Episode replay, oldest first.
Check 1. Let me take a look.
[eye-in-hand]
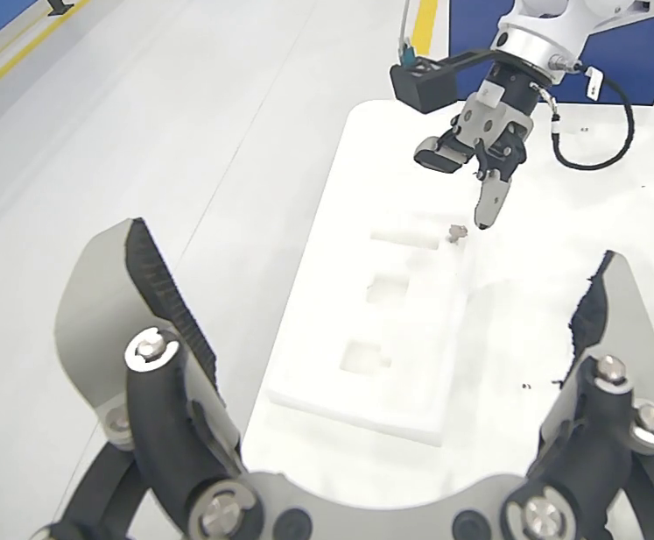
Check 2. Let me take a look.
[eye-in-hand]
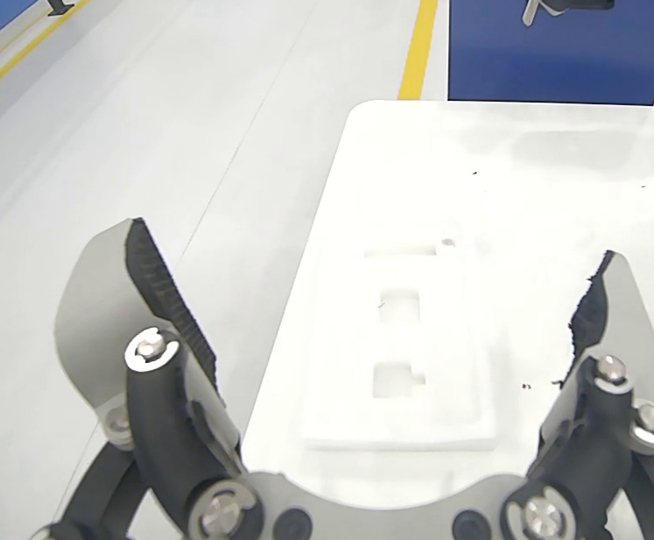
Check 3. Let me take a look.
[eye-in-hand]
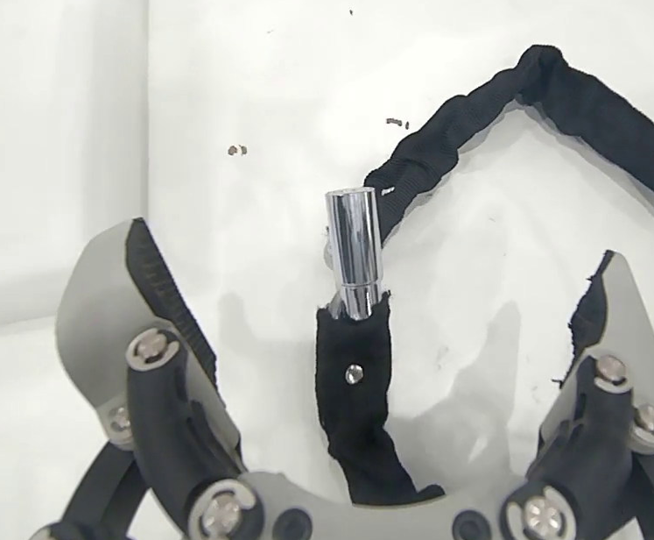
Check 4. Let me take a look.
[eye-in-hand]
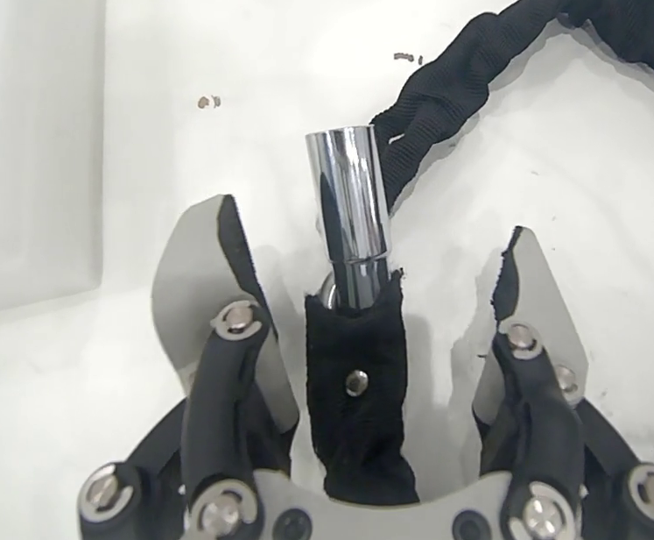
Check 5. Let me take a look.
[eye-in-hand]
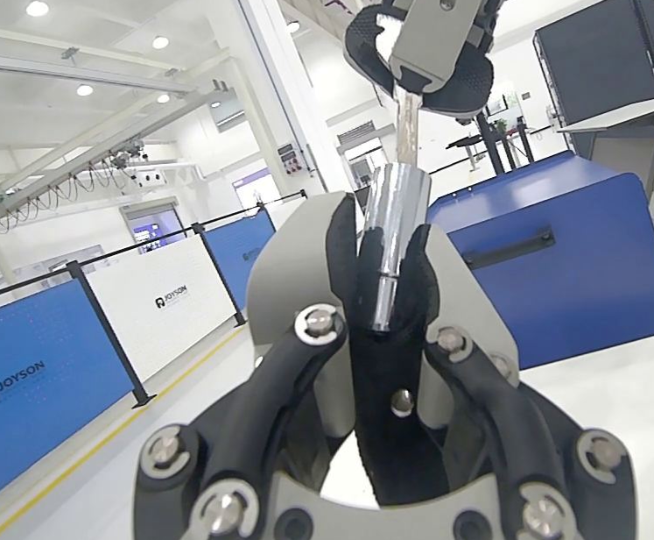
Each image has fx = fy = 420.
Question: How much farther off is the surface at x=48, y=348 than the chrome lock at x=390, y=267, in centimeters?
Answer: 297

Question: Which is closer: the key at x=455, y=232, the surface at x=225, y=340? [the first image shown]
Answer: key at x=455, y=232

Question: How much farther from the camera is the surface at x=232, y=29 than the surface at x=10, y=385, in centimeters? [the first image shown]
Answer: 98

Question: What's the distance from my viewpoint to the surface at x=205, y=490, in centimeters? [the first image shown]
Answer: 7

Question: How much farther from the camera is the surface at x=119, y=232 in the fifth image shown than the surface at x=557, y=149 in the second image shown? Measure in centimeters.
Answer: 520

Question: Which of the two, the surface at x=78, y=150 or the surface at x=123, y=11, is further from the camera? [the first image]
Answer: surface at x=123, y=11

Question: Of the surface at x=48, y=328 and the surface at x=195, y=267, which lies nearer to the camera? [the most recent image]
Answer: surface at x=48, y=328

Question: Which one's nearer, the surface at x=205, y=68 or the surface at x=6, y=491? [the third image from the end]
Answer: surface at x=6, y=491

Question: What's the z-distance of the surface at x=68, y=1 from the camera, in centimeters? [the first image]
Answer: 298

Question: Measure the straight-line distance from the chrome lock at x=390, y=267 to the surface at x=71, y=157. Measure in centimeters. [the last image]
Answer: 666

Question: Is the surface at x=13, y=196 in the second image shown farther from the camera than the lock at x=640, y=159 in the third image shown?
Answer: yes

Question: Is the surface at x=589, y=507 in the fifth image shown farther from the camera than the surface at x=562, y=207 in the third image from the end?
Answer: no

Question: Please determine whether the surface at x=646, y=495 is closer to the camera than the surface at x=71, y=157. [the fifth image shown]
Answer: yes

